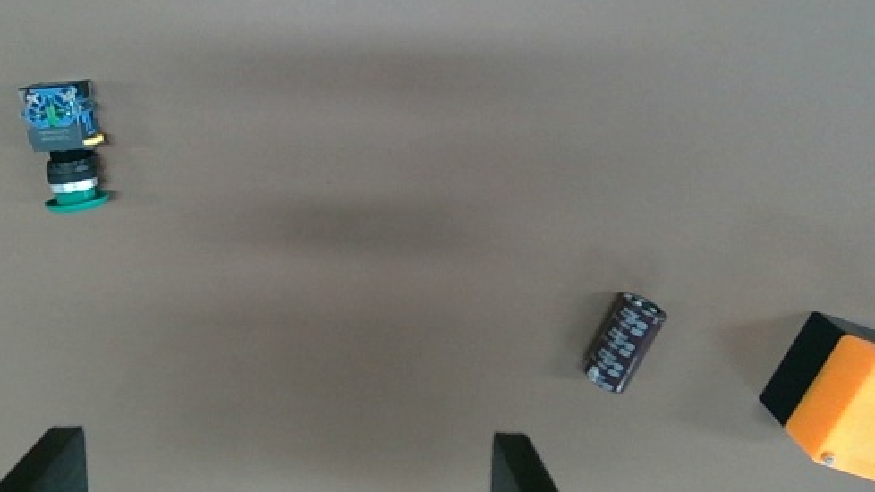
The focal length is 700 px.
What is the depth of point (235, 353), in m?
0.489
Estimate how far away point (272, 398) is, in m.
0.500
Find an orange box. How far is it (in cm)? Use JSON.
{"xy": [854, 399], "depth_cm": 41.4}
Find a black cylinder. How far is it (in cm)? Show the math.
Pixel: (623, 339)
Opposite edges: (596, 383), (646, 298)
Apparent size = sqrt((646 - 596)**2 + (383 - 298)**2) = 99 px
Actual size ~ 6.5 cm
Distance = focal length * actual size / apparent size = 700 * 6.5 / 99 = 46.0 cm
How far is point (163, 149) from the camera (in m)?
0.442
